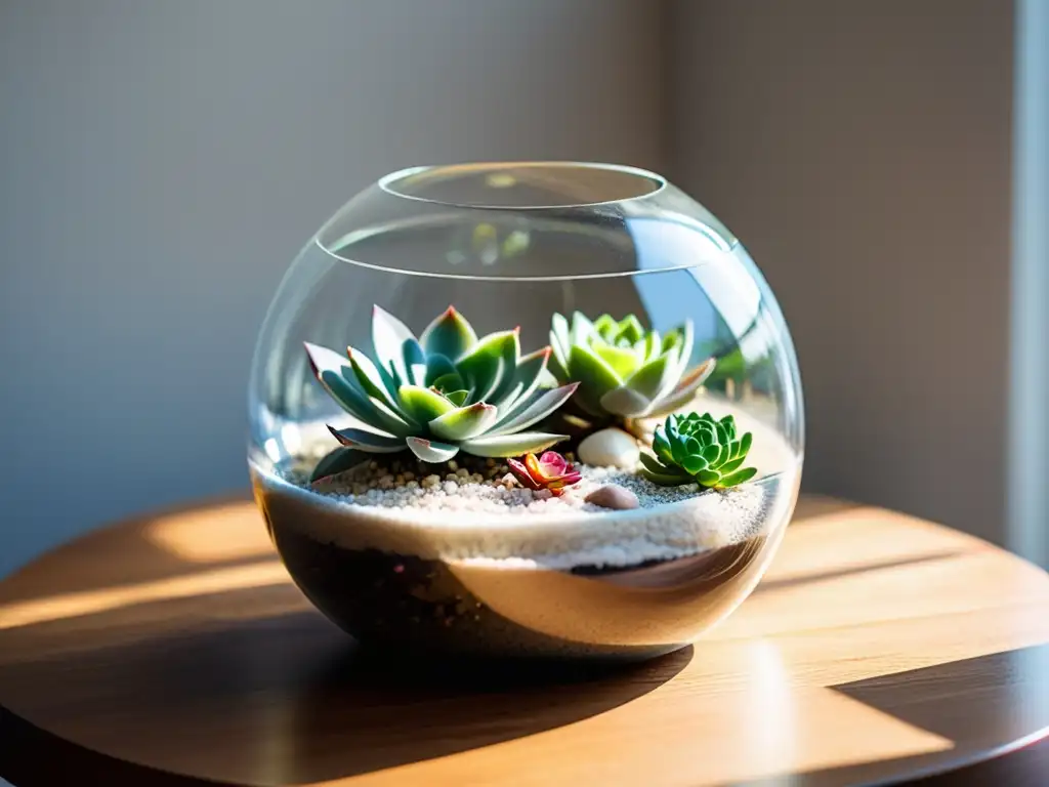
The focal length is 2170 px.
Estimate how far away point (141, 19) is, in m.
1.078
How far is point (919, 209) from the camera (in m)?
1.035
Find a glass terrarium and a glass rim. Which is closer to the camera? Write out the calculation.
Glass terrarium: pixel (526, 414), depth ≈ 75.8 cm
Glass rim: pixel (496, 166), depth ≈ 87.1 cm
Depths: 75.8 < 87.1
Closer: glass terrarium
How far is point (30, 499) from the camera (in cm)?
111.4
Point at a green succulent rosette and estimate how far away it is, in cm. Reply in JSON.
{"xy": [437, 392], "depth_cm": 76.0}
